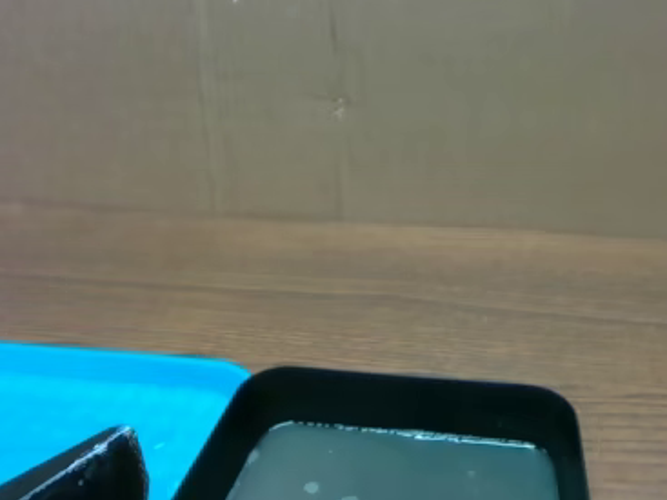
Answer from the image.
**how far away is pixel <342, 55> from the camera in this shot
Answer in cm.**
57.8 centimetres

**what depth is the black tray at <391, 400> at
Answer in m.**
0.345 metres

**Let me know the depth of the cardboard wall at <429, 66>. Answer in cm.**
56.0 centimetres

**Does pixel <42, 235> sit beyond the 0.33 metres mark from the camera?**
yes

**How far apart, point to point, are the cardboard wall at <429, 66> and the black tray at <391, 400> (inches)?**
13.6 inches

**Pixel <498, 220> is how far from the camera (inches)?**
23.9 inches

